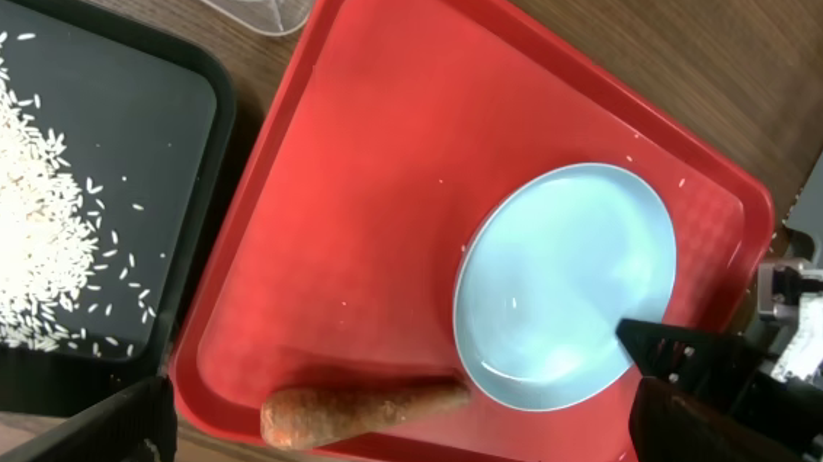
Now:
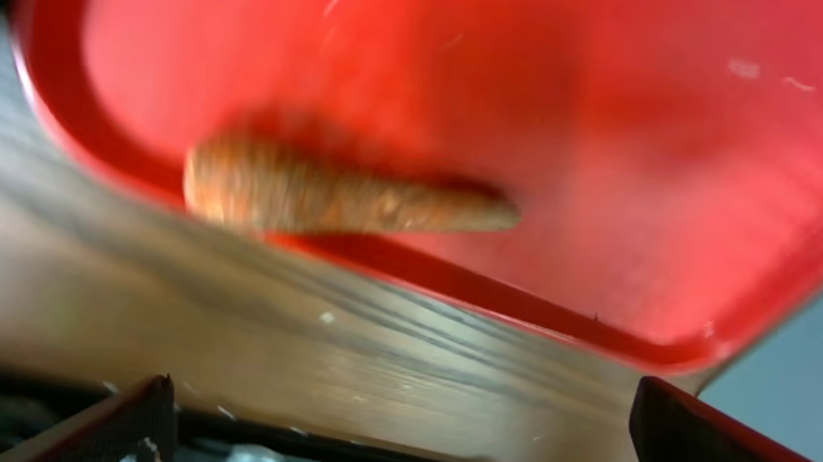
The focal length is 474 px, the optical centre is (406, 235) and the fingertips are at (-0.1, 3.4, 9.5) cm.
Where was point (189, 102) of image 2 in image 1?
[258, 374]
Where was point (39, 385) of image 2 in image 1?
out of view
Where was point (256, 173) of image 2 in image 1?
[308, 412]
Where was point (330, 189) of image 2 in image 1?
[352, 409]
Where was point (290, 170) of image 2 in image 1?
[326, 404]
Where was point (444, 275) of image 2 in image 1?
[428, 451]
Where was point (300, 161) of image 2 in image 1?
[331, 397]
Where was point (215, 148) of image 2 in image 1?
[282, 403]
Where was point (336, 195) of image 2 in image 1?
[356, 412]
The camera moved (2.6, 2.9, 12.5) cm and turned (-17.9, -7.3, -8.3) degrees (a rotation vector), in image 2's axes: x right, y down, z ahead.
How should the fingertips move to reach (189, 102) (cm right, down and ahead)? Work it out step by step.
In image 1: (258, 374)
Lens distortion: small
Corrected for the turn = (258, 374) rotated by (17.9, 7.3, 8.3) degrees = (319, 204)
Shift in x = 319 - 189 = 130 px
Pixels from centre = 319 - 406 = -87 px
Depth = (focal length · move right - pixels from centre · move ahead) / shift = (474 · 2.6 - (-87) · 12.5) / 130 = (1232.4 - (-1087.5)) / 130 = 2319.9 / 130 = 17.8 cm
Right of the camera = (x - centre x) · depth / focal length = (189 - 406) · 17.8 / 474 = -8.1 cm
Down from the camera = (y - centre y) · depth / focal length = (102 - 235) · 17.8 / 474 = -5.0 cm
Offset = (right, down, depth) - fingertips = (-8.1, -5.0, 17.8) - (-0.1, 3.4, 9.5) = (-8.0, -8.4, 8.3) cm
Between the fingers? no
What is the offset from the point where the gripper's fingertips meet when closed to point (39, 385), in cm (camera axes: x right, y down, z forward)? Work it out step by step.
In image 1: out of view, so can't triangulate
Depth ≈ 25.1 cm
Right of the camera ≈ -19.7 cm
Down from the camera ≈ 8.1 cm
Offset = (right, down, depth) - fingertips = (-19.7, 8.1, 25.1) - (-0.1, 3.4, 9.5) = (-19.6, 4.7, 15.6) cm
Between the fingers? no
